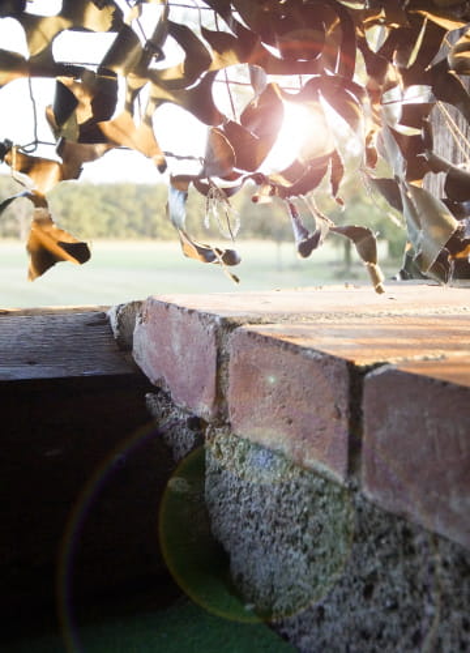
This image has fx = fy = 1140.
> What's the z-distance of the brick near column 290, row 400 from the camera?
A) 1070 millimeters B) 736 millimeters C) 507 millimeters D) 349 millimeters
B
